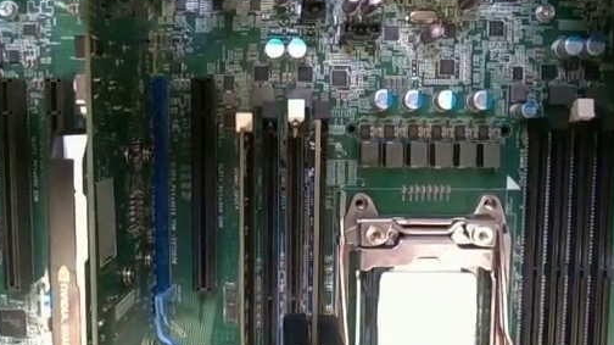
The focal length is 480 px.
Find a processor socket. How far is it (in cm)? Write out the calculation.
Position in the image: (429, 285)
Endpoints: (339, 288), (508, 290)
Apparent size = sqrt((508 - 339)^2 + (290 - 288)^2) = 169 px
Physical size ≈ 7.3 cm
Depth = focal length * physical size / apparent size = 480 * 7.3 / 169 = 20.7 cm
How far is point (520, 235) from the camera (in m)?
0.21
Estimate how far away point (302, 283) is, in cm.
20.7
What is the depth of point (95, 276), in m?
0.14
